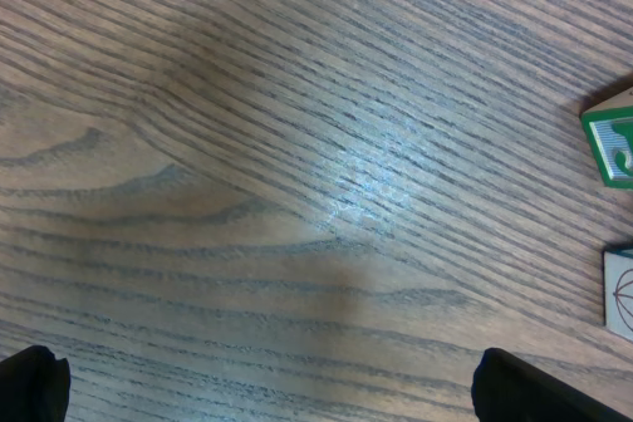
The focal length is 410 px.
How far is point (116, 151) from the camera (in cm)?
14.4
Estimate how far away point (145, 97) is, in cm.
14.1
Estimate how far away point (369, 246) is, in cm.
14.9
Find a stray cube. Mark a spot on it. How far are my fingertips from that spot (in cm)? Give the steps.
Where the fingertips would meet: pixel (252, 371), depth ≈ 9.5 cm
Stray cube: pixel (619, 121), depth ≈ 12.6 cm
Ahead = object depth - fingertip depth = 12.6 - 9.5 = 3.1 cm
Right of the fingertips ≈ 11.4 cm
Down from the fingertips ≈ -6.7 cm
Straight-line distance = √(ahead² + right² + down²) = √(3.1² + 11.4² + (-6.7)²) = 13.6 cm
